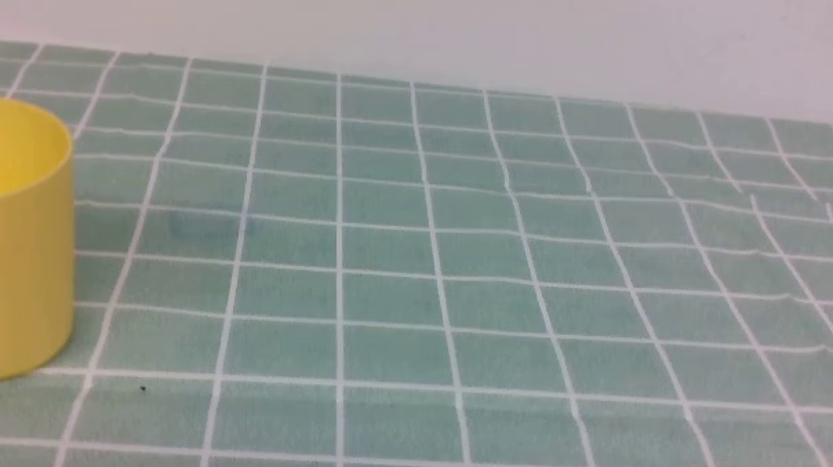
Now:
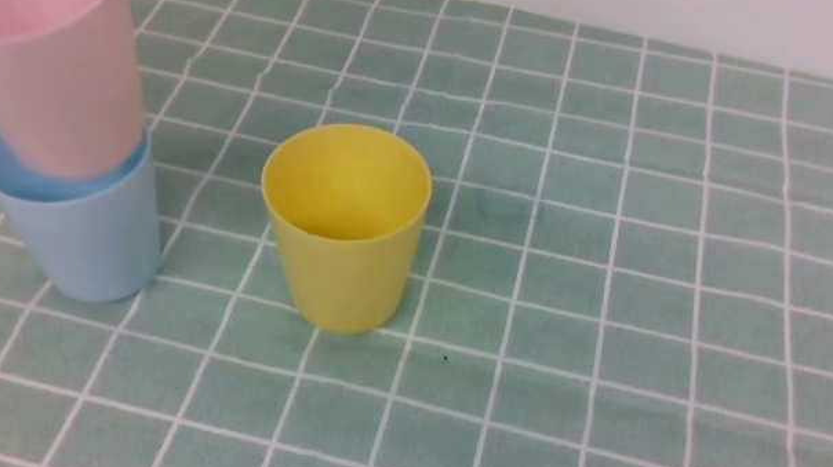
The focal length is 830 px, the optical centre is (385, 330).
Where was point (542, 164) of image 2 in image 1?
[245, 182]
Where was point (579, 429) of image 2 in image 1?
[330, 439]
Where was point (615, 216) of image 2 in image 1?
[336, 223]
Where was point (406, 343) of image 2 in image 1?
[84, 379]
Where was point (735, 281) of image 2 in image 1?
[477, 267]
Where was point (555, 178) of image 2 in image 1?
[262, 194]
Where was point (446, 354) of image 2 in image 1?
[143, 384]
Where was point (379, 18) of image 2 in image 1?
[36, 72]
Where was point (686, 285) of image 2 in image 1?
[426, 277]
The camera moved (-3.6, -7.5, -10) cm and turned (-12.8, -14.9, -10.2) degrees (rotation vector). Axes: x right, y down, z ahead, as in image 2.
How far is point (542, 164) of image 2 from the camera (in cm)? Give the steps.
Match in image 1: (245, 182)
Lens distortion: small
Without the rotation = (245, 182) rotated by (12.8, 14.9, 10.2) degrees = (508, -24)
Disparity in y = -24 − 164 = -188 px
Pixels from centre = -24 − 330 = -354 px
Depth = (focal length × move down − pixels from centre × move ahead) ÷ disparity = (830 × (-7.5) − (-354) × (-10)) ÷ (-188) = (-6225 − 3540) ÷ (-188) = -9765 ÷ (-188) = 51.9 cm
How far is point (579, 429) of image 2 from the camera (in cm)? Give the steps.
Match in image 1: (330, 439)
Lens distortion: small
Without the rotation = (330, 439) rotated by (12.8, 14.9, 10.2) degrees = (545, 261)
Disparity in y = 261 − 429 = -168 px
Pixels from centre = 261 − 330 = -69 px
Depth = (focal length × move down − pixels from centre × move ahead) ÷ disparity = (830 × (-7.5) − (-69) × (-10)) ÷ (-168) = (-6225 − 690) ÷ (-168) = -6915 ÷ (-168) = 41.2 cm
